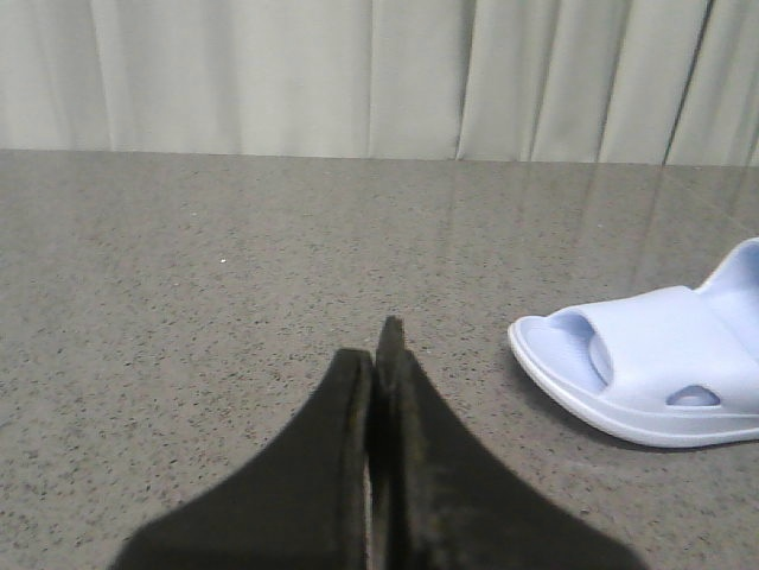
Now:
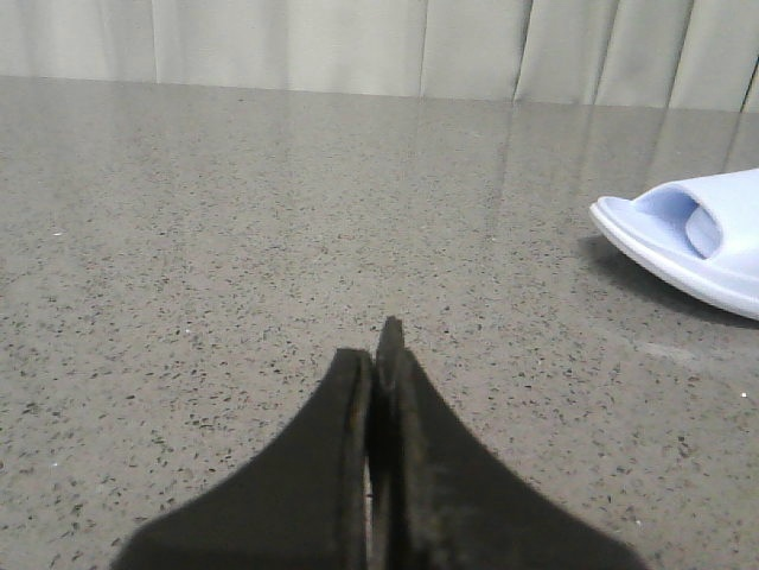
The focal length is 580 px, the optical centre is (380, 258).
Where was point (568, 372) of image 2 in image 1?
hidden
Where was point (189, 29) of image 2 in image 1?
[140, 100]
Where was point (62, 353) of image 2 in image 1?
[45, 525]
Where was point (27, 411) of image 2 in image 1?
out of view
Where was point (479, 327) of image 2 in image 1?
hidden
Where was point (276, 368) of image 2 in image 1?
hidden
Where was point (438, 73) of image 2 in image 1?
[384, 135]
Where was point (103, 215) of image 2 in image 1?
[69, 345]
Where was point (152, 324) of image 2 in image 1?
[122, 484]
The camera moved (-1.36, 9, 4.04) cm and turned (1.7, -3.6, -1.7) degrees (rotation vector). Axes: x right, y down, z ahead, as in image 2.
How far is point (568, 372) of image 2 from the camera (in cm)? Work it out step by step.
Match in image 1: hidden, so can't triangulate
Depth by eye ≈ 24.6 cm
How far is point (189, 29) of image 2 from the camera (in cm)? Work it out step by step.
Match in image 1: (140, 100)
Lens distortion: small
Corrected for the turn = (140, 100) rotated by (-1.7, 3.6, 1.7) degrees = (188, 115)
Parallax in y = 115 - 29 = 86 px
Pixels from centre = 115 - 258 = -143 px
Depth = (focal length × move down - pixels from centre × move ahead) / parallax = (580 × 9 - (-143) × 4.04) / 86 = (5220 - (-577.72)) / 86 = 5797.72 / 86 = 67.4 cm
